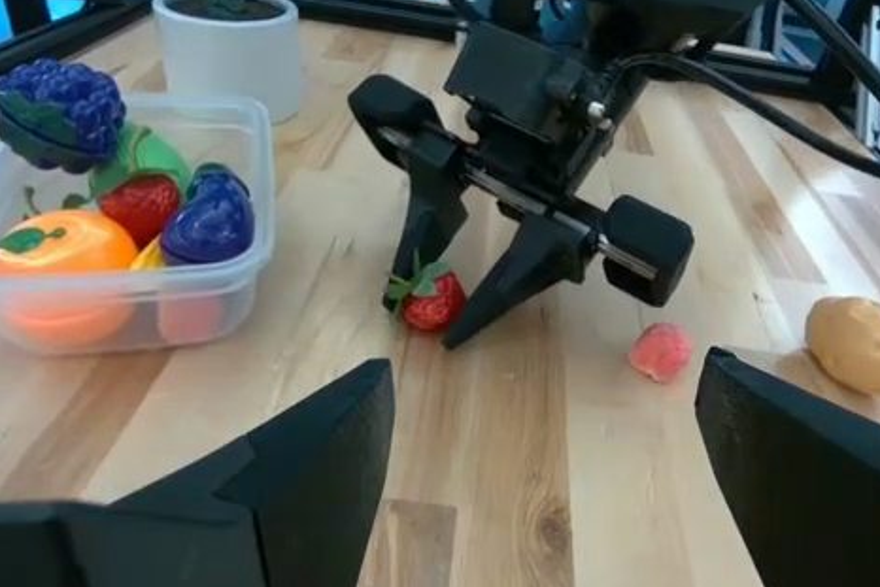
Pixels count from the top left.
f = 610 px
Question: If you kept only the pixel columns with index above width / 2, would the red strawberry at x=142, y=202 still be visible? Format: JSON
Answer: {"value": "no"}

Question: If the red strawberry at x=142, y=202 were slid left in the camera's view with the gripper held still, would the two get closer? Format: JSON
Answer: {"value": "no"}

